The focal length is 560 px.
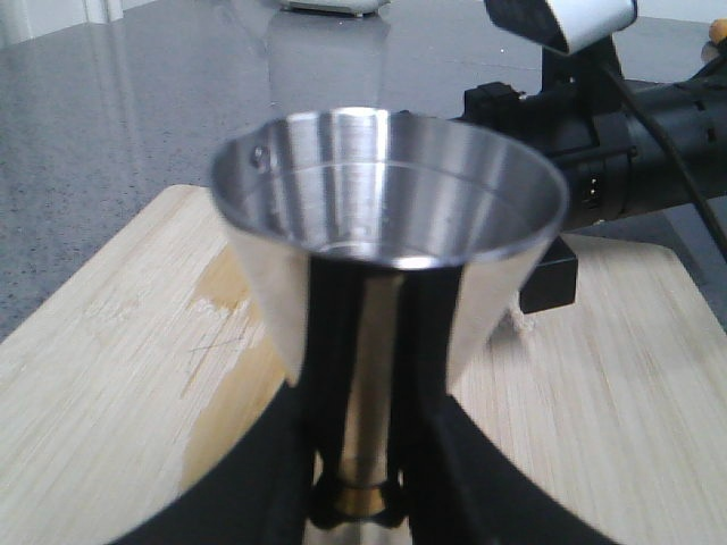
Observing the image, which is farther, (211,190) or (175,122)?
(175,122)

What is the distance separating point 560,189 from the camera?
7.8 centimetres

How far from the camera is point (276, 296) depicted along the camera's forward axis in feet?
0.22

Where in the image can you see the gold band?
[362, 496]

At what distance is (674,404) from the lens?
0.660 ft

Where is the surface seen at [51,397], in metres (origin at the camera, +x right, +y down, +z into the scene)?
(-0.099, 0.047, 0.179)

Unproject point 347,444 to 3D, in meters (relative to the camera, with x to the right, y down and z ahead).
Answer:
(-0.003, 0.030, 0.086)

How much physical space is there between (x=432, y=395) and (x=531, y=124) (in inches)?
6.34

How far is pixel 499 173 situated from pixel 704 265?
269mm

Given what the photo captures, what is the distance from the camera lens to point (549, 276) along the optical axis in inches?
7.27

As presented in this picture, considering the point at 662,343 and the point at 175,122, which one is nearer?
the point at 662,343

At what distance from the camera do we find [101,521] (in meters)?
0.15

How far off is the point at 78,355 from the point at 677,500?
19.8cm

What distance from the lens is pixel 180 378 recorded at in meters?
0.19

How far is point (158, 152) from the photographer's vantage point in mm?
390

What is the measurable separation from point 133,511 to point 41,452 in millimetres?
35

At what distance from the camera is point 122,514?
14.9 centimetres

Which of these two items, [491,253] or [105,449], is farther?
[105,449]
